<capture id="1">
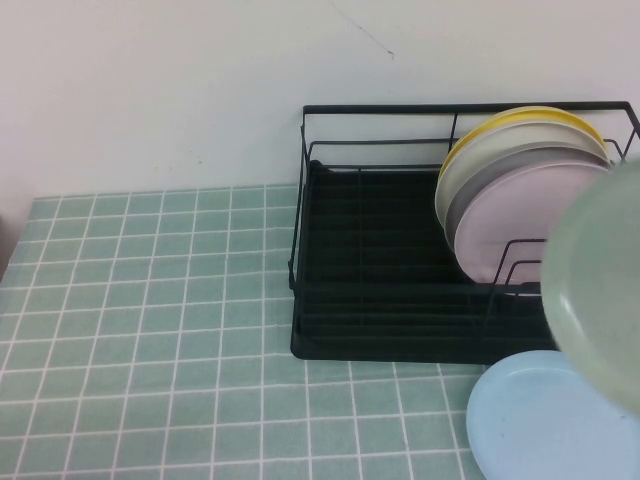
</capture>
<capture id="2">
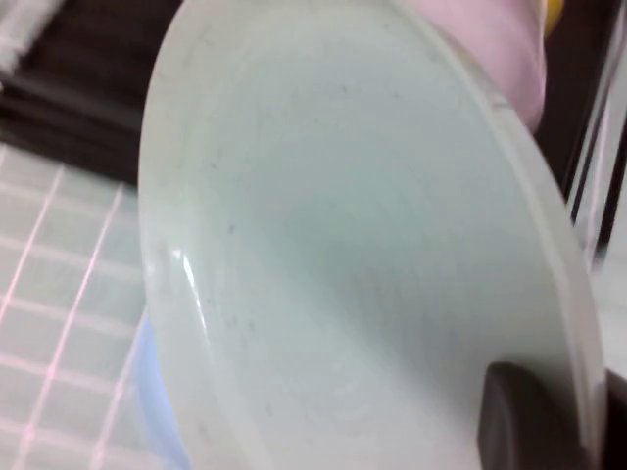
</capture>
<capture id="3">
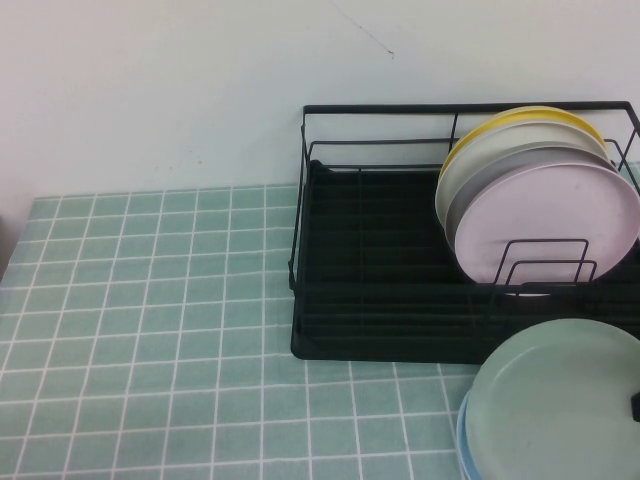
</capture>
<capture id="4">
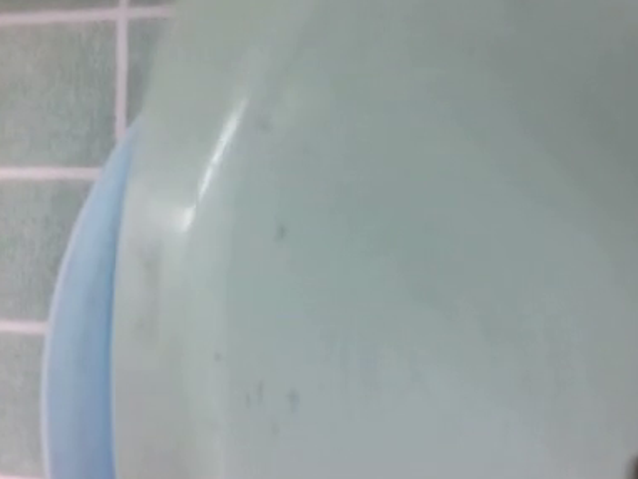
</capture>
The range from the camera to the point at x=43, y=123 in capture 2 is 18.6 inches.
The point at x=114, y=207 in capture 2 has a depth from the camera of 18.2 inches.
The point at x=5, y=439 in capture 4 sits 11.6 inches from the camera.
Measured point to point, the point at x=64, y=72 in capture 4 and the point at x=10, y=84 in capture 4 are 0.7 inches apart.
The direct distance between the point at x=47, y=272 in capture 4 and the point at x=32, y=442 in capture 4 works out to 1.9 inches.
